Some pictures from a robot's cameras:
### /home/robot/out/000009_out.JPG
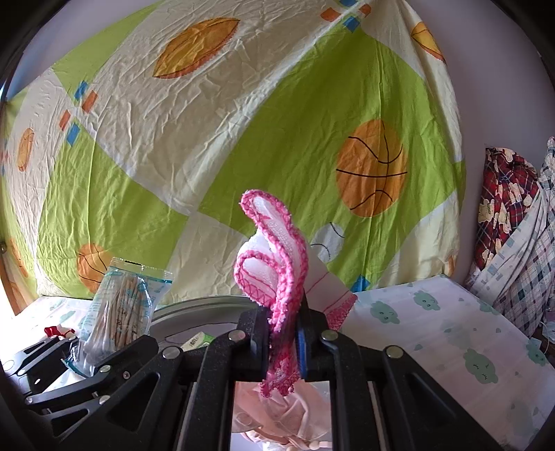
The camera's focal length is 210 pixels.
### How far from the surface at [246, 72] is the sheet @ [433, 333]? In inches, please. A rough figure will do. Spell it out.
Nineteen inches.

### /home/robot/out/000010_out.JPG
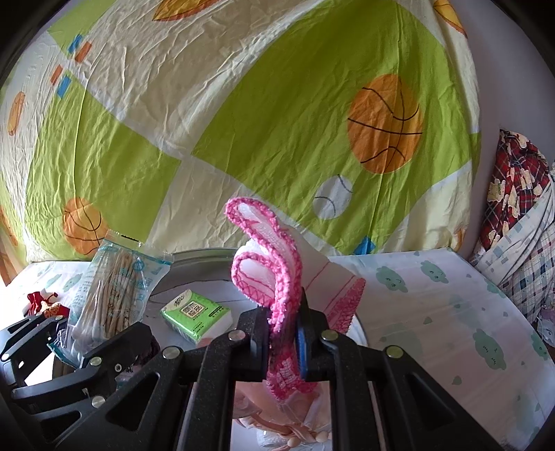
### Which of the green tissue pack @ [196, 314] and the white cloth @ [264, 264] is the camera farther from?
The green tissue pack.

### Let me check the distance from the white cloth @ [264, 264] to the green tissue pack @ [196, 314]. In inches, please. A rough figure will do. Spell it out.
Six inches.

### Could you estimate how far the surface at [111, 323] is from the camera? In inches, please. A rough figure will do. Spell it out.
Four inches.

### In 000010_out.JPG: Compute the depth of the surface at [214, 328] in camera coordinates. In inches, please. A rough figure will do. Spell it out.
Seven inches.

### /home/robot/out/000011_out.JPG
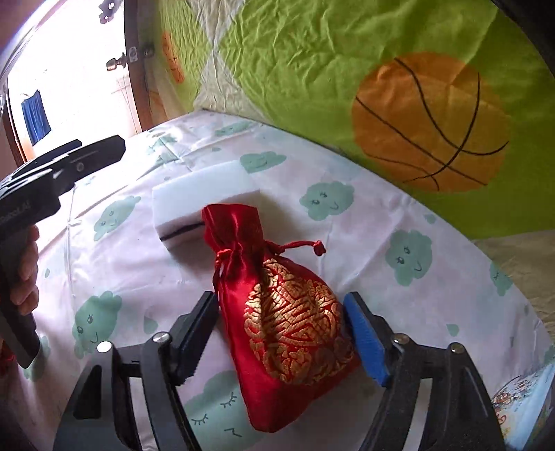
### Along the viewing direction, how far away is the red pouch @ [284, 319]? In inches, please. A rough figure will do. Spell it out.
Three inches.

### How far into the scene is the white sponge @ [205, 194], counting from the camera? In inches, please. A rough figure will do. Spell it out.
Six inches.

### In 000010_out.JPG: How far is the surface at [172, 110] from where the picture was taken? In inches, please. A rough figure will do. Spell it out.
Nine inches.

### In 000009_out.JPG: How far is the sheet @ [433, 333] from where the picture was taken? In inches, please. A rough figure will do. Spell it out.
Nine inches.

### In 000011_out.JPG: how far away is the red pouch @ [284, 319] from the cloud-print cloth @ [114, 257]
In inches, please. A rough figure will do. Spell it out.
Six inches.

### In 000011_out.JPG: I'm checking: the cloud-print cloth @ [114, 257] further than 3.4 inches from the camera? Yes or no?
Yes.

